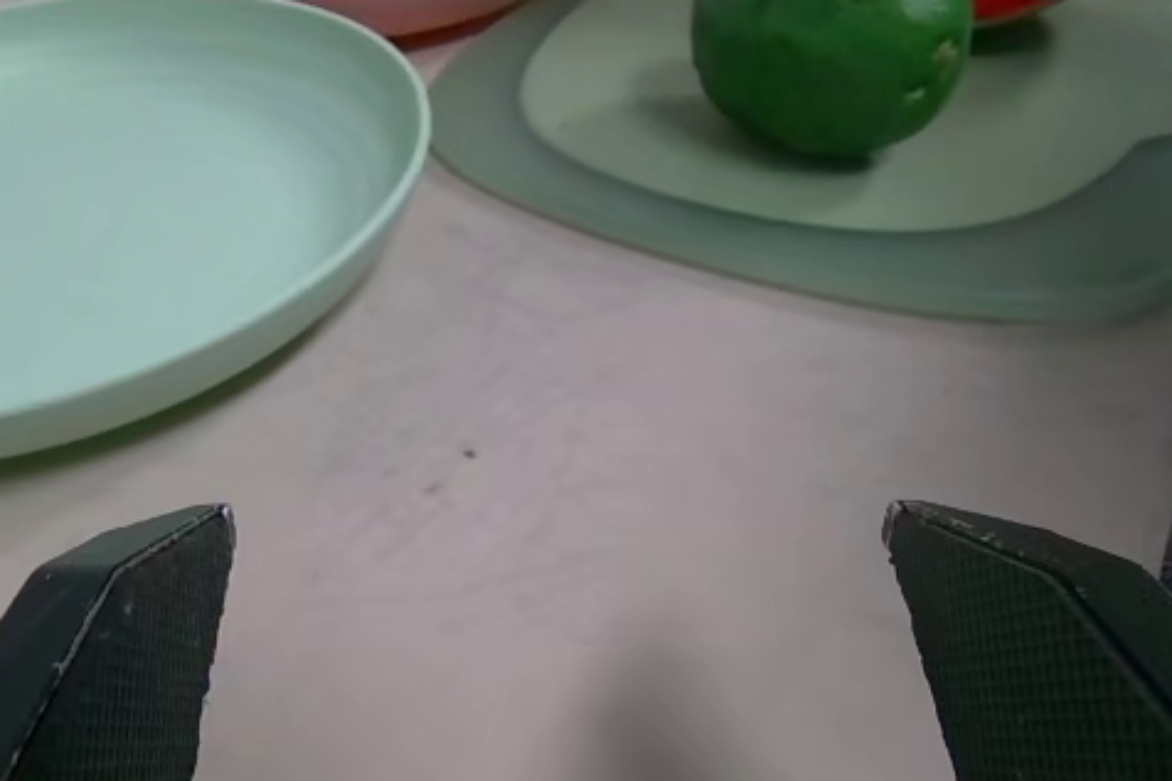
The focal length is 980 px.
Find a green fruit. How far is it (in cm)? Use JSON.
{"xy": [833, 30], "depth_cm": 20.4}
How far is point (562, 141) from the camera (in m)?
0.25
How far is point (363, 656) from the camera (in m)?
0.15
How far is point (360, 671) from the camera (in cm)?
14.7
